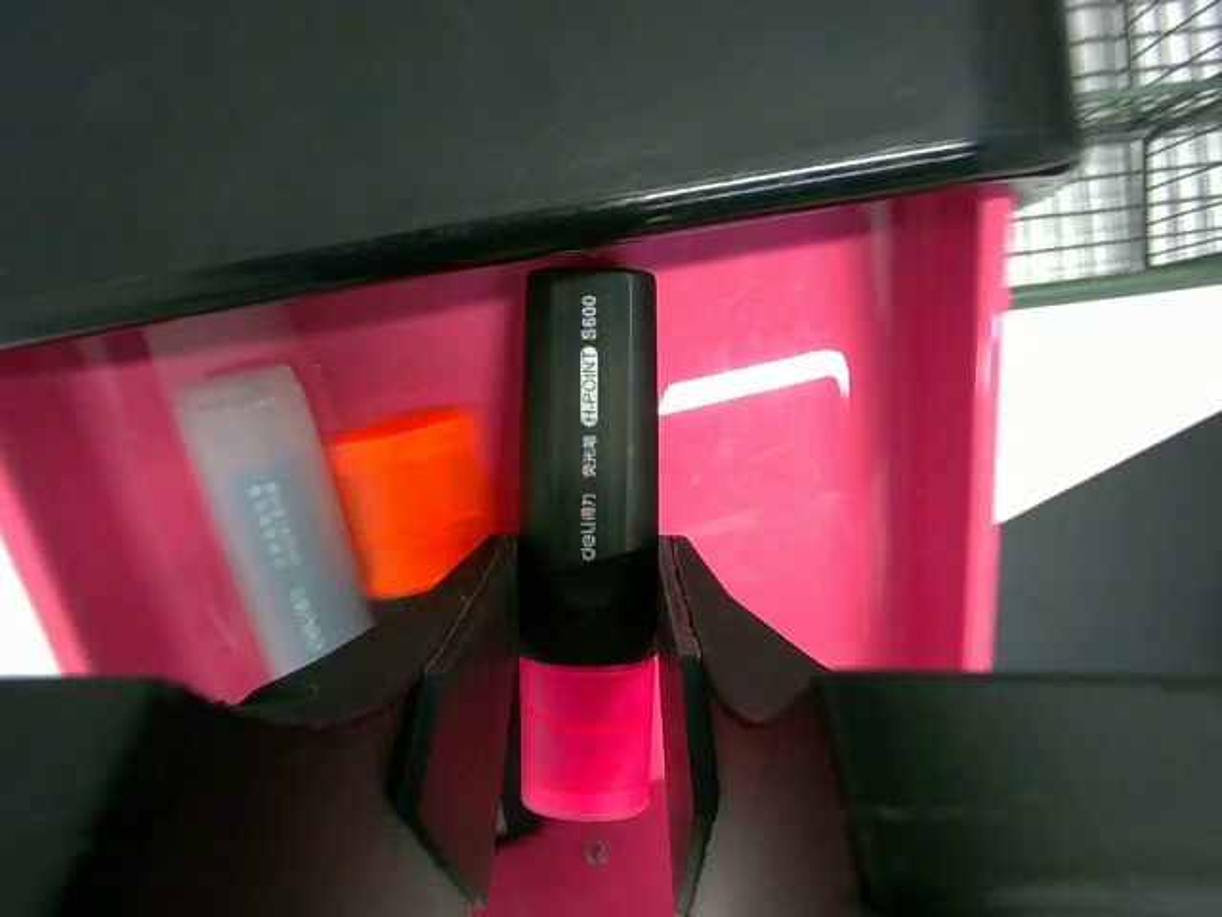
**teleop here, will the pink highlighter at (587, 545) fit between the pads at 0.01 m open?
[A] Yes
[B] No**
B

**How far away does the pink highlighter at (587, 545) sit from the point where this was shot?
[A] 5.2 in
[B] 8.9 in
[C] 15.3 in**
A

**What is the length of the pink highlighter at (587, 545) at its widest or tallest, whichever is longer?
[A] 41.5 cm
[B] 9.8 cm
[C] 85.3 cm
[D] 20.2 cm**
B

